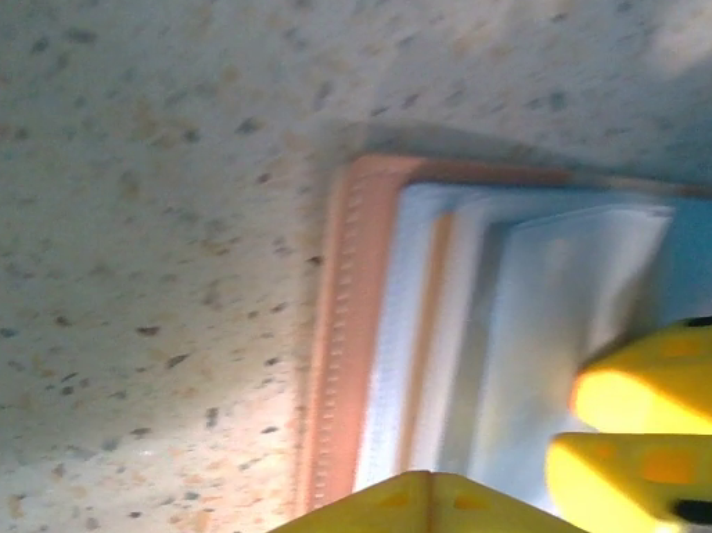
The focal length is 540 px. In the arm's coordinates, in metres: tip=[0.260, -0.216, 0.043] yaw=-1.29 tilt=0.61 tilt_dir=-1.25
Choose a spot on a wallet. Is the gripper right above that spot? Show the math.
Wallet: at (396, 321)
Spot straight below the gripper: (350, 415)
Error right in the picture: about 0.011 m
Error up in the picture: about 0.020 m
Picture right, in the arm's axes = (cos(yaw), sin(yaw)) = (cos(-1.29), sin(-1.29)) = (0.277, -0.961)
Picture up, in the arm's axes = (-sin(yaw), cos(yaw)) = (0.961, 0.277)
Move = error right * picture right + error up * picture up = 0.011 * (0.277, -0.961) + 0.020 * (0.961, 0.277) = (0.022, -0.005) m
Target = tip + move = (0.260, -0.216) + (0.022, -0.005) = (0.282, -0.221) m
Length of the move = sqrt(0.022^2 + (-0.005)^2) = 0.023 m
Lined up (within 0.02 m)? 0.023 >= 0.02, so no
